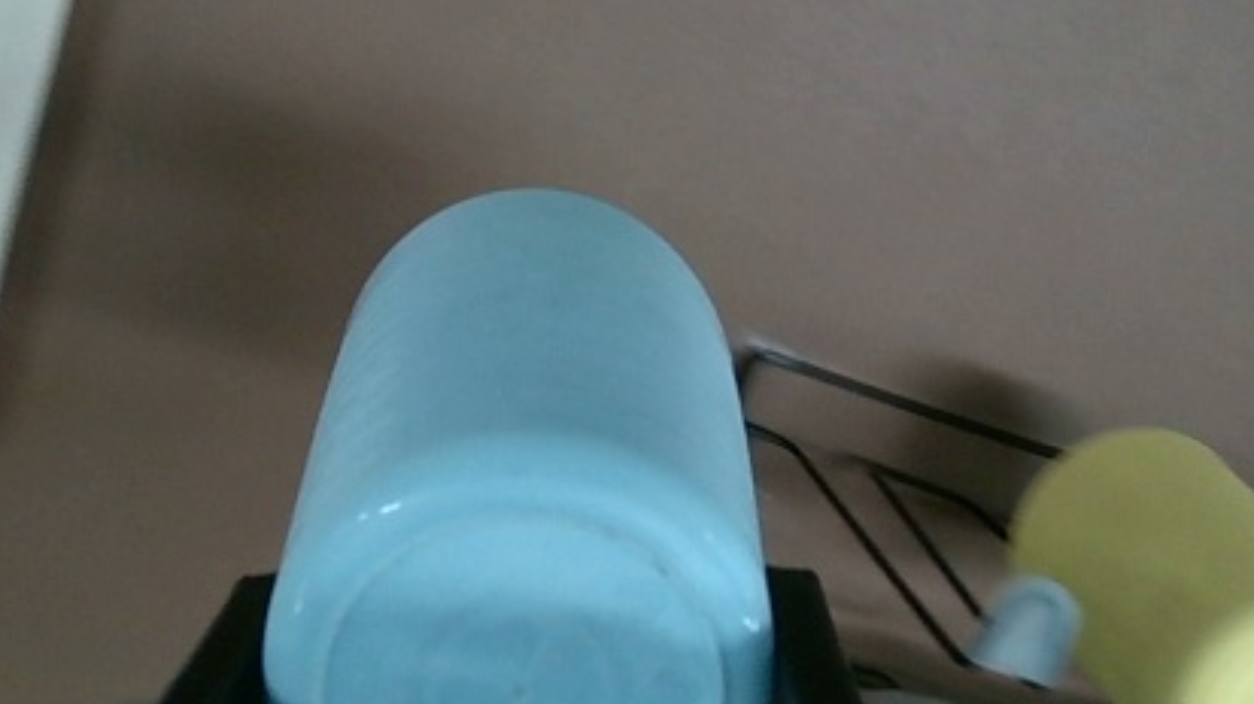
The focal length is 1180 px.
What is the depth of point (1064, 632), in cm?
29.5
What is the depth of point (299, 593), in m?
0.126
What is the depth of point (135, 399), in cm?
40.5
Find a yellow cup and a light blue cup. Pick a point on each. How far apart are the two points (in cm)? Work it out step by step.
Yellow cup: at (1234, 650), depth ~ 27.0 cm
Light blue cup: at (517, 629), depth ~ 12.3 cm
Gap in the image plane ~ 16.7 cm
Depth gap = 27.0 - 12.3 = 14.7 cm
Distance = sqrt(gap in the image plane**2 + depth gap**2) = sqrt(16.7**2 + 14.7**2) = 22.2 cm
